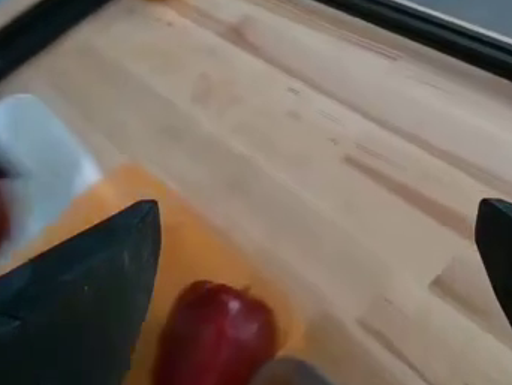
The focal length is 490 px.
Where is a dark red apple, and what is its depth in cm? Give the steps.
Position in the image: (219, 336)
Endpoints: (159, 343), (276, 343)
Apparent span = 276 − 159 = 117 px
Actual span ≈ 6.7 cm
Depth = focal length × actual span ÷ apparent span = 490 × 6.7 ÷ 117 = 28.1 cm
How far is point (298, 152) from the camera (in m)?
0.406
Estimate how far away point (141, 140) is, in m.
0.459
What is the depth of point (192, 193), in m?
0.405
